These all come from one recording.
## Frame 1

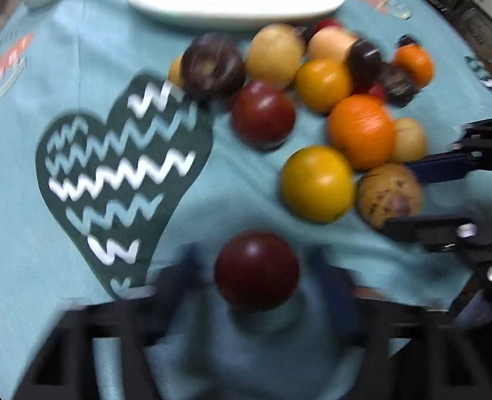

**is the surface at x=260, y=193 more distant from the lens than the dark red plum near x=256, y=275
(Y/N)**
Y

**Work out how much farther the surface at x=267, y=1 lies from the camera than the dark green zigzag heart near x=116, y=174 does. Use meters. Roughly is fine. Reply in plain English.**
The surface at x=267, y=1 is farther by 0.05 m.

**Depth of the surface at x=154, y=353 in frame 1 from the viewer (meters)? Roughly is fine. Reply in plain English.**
Depth: 0.10 m.

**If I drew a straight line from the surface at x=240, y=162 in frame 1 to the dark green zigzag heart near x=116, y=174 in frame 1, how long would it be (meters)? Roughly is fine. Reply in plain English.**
~0.08 m

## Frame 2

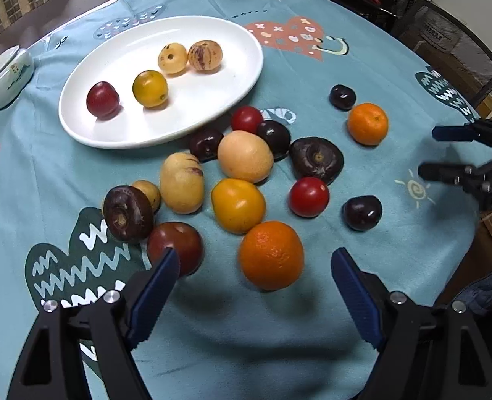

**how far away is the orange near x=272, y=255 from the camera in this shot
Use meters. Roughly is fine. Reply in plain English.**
Looks like 0.14 m.

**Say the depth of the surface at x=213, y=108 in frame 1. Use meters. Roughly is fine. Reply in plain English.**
It's roughly 0.14 m from the lens.

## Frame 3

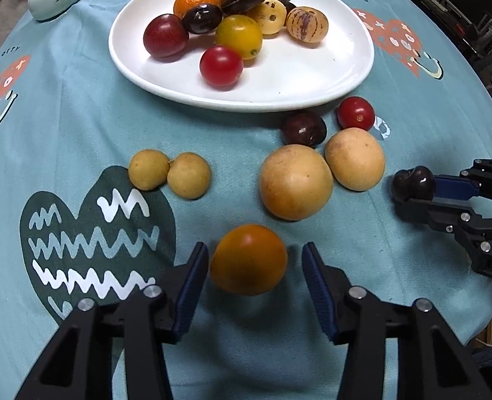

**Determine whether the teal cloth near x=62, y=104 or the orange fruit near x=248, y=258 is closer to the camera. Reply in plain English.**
It looks like the orange fruit is nearer.

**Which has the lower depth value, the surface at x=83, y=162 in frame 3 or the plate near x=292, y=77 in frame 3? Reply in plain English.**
The surface at x=83, y=162 in frame 3.

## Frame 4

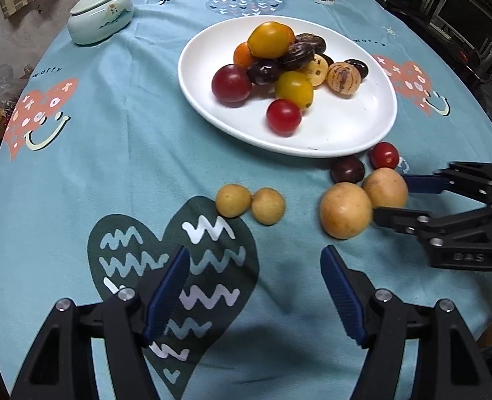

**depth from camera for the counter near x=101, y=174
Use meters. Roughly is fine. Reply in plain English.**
It's about 0.19 m away.

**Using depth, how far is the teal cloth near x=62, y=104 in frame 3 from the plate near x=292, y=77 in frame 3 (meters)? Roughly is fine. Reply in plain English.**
Roughly 0.21 m.

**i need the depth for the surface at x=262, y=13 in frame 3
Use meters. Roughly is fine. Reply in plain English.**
That's 0.16 m.

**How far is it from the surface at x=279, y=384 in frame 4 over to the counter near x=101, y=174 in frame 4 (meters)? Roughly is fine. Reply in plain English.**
It's about 0.23 m.

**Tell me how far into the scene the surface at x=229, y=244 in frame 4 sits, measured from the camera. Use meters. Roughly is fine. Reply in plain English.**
0.18 m from the camera.

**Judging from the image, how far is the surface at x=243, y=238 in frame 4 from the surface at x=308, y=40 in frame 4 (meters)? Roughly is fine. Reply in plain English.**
0.26 m

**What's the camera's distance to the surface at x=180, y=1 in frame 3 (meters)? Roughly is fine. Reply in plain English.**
Looks like 0.15 m.

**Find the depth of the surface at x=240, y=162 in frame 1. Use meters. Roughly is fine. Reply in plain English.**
I'd estimate 0.14 m.

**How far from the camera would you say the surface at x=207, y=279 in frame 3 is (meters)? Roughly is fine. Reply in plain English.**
0.13 m.

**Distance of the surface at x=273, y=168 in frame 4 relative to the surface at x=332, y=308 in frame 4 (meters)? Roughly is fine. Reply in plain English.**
Just about 0.13 m.

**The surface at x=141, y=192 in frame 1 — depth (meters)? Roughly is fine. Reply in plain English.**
That's 0.13 m.

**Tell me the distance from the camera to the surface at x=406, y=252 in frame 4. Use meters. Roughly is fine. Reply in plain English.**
About 0.18 m.

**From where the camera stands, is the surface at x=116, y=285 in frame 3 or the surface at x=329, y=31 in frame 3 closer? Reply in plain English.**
The surface at x=116, y=285 in frame 3, it seems.

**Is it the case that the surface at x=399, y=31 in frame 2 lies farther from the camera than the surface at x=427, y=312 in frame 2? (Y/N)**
Y

